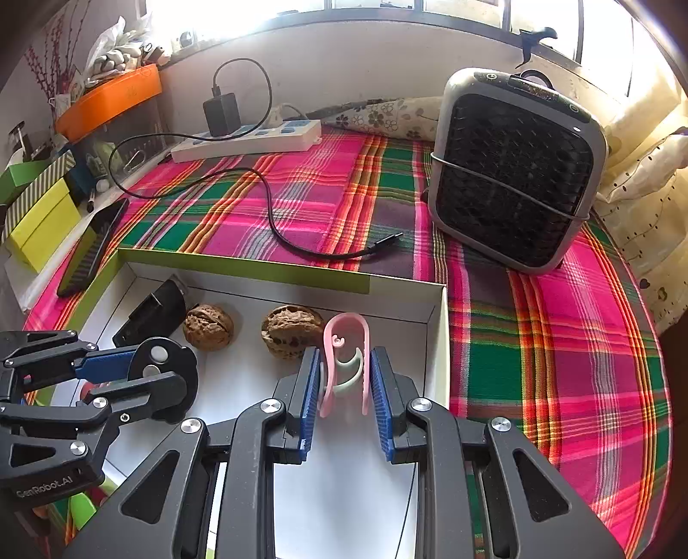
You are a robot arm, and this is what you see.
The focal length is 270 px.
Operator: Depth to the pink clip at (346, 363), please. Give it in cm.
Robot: 12.0 centimeters
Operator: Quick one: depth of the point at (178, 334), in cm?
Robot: 14.6 centimeters
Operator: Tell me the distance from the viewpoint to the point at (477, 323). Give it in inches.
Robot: 5.8 inches
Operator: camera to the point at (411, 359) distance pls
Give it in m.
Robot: 0.133 meters
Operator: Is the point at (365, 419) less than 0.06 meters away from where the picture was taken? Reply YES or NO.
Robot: NO
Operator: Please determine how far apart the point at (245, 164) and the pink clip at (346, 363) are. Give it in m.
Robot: 0.294 meters
